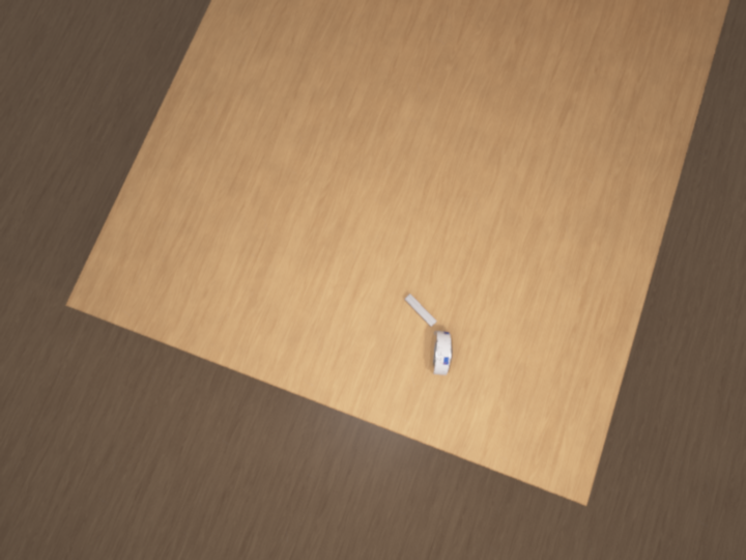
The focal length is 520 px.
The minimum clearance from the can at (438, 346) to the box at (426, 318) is 0.6 inches.
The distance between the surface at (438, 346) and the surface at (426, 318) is 3.5 inches.
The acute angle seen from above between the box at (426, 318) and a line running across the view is 47°.
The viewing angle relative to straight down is 10°.
